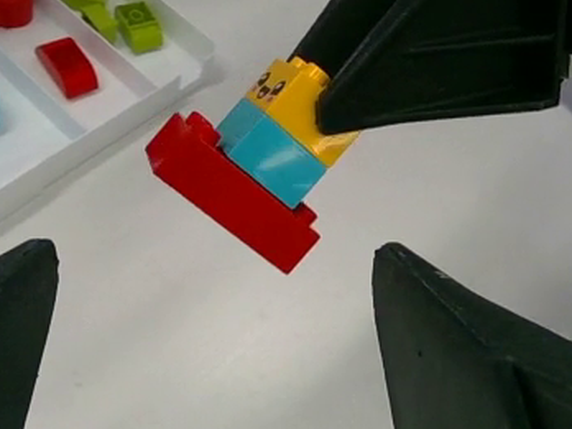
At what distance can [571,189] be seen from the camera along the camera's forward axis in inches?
26.45

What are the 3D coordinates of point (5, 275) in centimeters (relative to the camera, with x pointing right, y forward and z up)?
(-5.2, 11.6, -1.1)

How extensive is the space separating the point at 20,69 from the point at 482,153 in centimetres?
44.9

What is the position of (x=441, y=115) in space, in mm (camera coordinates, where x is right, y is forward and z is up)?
(52, 218, 33)

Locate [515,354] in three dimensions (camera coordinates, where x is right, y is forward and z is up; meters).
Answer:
(0.029, 0.086, -0.018)

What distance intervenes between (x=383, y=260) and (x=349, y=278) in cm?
40.6

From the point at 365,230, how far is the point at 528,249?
0.525 ft

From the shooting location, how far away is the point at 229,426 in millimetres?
450

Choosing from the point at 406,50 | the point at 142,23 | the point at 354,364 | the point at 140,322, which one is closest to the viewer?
the point at 406,50

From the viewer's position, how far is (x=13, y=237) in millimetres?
474

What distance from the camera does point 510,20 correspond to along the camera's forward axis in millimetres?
213

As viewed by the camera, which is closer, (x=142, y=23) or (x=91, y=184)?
(x=91, y=184)

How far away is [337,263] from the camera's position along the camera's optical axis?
0.546 metres

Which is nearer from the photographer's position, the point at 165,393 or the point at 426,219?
the point at 165,393

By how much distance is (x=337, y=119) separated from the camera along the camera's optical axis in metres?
0.212

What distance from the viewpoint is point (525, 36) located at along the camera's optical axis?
8.35 inches

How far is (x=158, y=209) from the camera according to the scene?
52.4 centimetres

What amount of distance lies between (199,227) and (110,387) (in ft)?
0.481

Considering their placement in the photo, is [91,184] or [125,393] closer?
[125,393]

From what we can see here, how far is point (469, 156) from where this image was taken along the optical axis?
656 mm

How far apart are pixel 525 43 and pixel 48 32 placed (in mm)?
492

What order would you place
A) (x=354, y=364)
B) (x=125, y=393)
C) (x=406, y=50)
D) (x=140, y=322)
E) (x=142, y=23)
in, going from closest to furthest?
(x=406, y=50), (x=125, y=393), (x=140, y=322), (x=354, y=364), (x=142, y=23)

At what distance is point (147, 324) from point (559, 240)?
1.304 ft
